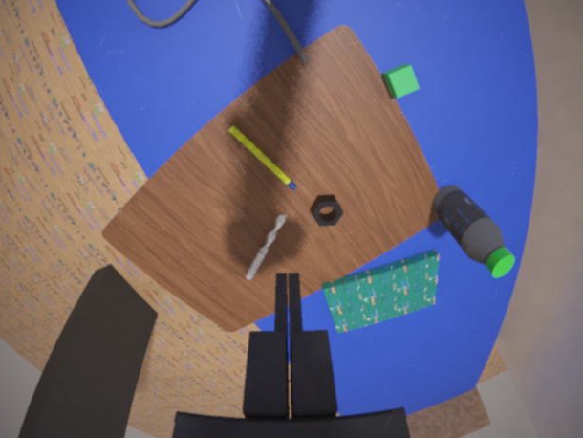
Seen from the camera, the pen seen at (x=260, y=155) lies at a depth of 28.8 cm.
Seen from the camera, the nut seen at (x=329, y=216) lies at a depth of 33.4 cm.
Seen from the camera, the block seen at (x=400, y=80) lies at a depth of 24.0 cm.
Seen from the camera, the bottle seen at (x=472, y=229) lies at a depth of 26.1 cm.
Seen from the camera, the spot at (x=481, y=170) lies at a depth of 31.9 cm.
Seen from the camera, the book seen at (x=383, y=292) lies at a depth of 40.7 cm.
